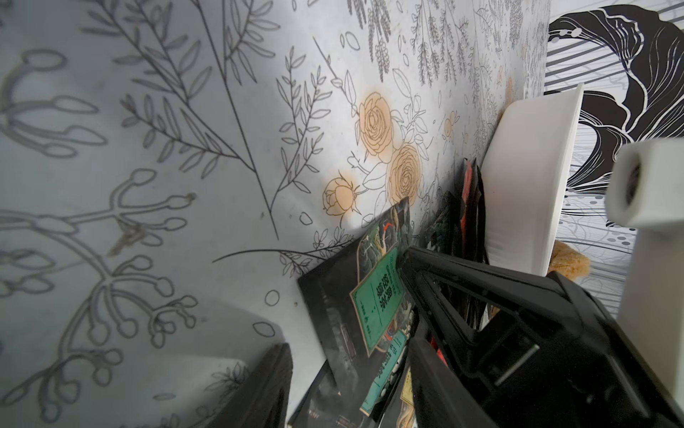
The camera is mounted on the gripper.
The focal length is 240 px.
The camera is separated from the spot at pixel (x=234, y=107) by 0.072 m.
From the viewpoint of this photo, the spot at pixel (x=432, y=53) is 0.149 m away.
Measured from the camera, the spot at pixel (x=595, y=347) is 0.092 m away.
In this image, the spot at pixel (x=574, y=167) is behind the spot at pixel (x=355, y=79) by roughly 0.458 m.
